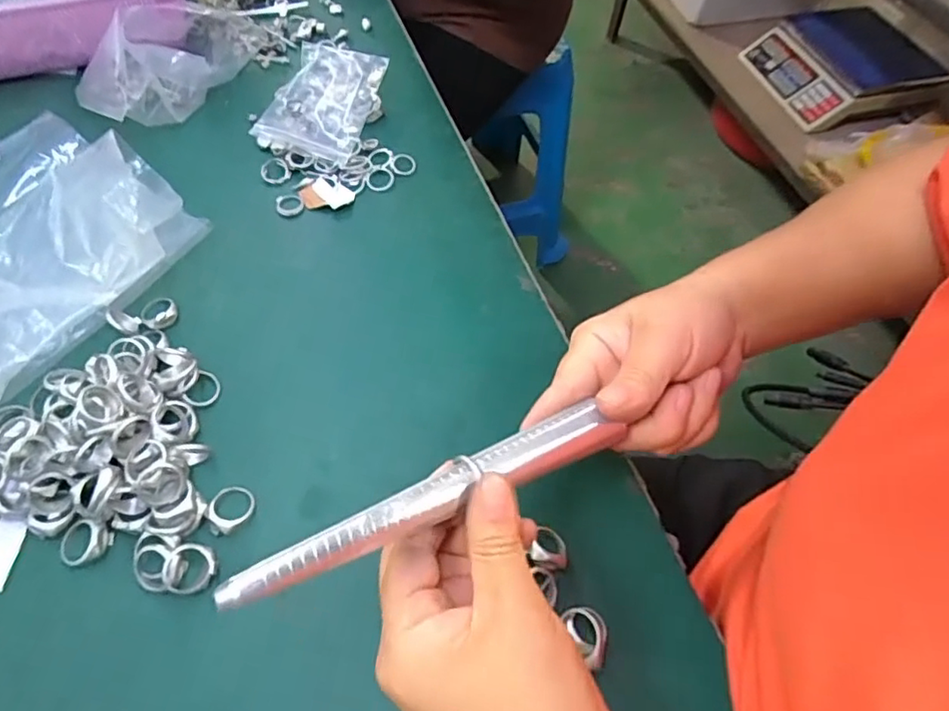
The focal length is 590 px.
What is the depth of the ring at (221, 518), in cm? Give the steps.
Edges: (211, 529), (254, 495)
Actual size ≈ 3.0 cm
Apparent size = √((254 − 211)² + (529 − 495)²) = 55 px
Distance from the camera = focal length × actual size / apparent size = 590 × 3.0 / 55 = 32.2 cm
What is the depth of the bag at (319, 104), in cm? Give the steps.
Edges: (249, 132), (387, 58)
Actual size ≈ 13.5 cm
Apparent size = √((387 − 249)² + (132 − 58)²) = 157 px
Distance from the camera = focal length × actual size / apparent size = 590 × 13.5 / 157 = 50.7 cm
